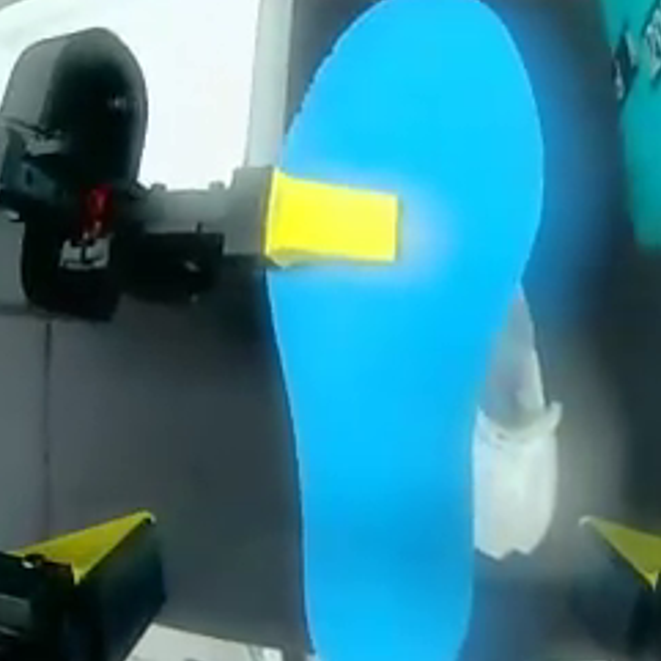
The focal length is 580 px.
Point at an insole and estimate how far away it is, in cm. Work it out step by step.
Pixel: (421, 111)
Opposite edges: (276, 329), (491, 349)
Span in the image = √((491 - 276)² + (349 - 329)²) = 216 px
True span ≈ 6.9 cm
Distance from the camera = focal length × true span / span in the image = 580 × 6.9 / 216 = 18.5 cm
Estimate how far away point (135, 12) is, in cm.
54.3
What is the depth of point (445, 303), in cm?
17.9
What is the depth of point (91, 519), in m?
0.52
